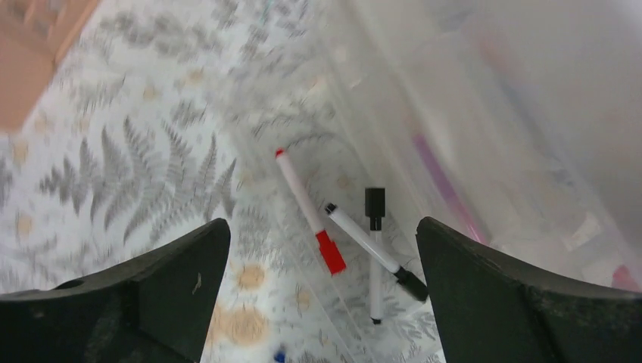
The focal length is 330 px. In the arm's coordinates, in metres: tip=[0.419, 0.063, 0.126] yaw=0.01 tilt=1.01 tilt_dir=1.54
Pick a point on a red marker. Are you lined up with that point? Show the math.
Red marker: pixel (331, 253)
Where the gripper would land if it went straight down: (316, 227)
Gap right in the picture ~ 0.011 m
Gap up in the picture ~ -0.020 m
Picture right, in the arm's axes = (cos(yaw), sin(yaw)) = (cos(0.01), sin(0.01)) = (1.000, 0.010)
Picture up, in the arm's axes = (-sin(yaw), cos(yaw)) = (-0.010, 1.000)
Move = gap right * picture right + gap up * picture up = 0.011 * (1.000, 0.010) + (-0.020) * (-0.010, 1.000) = (0.011, -0.020) m
Goal = tip + move = (0.419, 0.063) + (0.011, -0.020) = (0.430, 0.043) m
Length of the move = sqrt(0.011**2 + (-0.020)**2) = 0.023 m
Lined up (within 0.02 m)? 0.023 >= 0.02, so no
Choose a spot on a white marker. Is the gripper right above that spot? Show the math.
White marker: pixel (409, 280)
Where the gripper would land if it went straight down: (316, 227)
Gap right in the picture ~ 0.073 m
Gap up in the picture ~ -0.042 m
Picture right, in the arm's axes = (cos(yaw), sin(yaw)) = (cos(0.01), sin(0.01)) = (1.000, 0.010)
Picture up, in the arm's axes = (-sin(yaw), cos(yaw)) = (-0.010, 1.000)
Move = gap right * picture right + gap up * picture up = 0.073 * (1.000, 0.010) + (-0.042) * (-0.010, 1.000) = (0.073, -0.041) m
Goal = tip + move = (0.419, 0.063) + (0.073, -0.041) = (0.492, 0.022) m
Length of the move = sqrt(0.073**2 + (-0.041)**2) = 0.084 m
Lined up (within 0.02 m)? 0.084 >= 0.02, so no
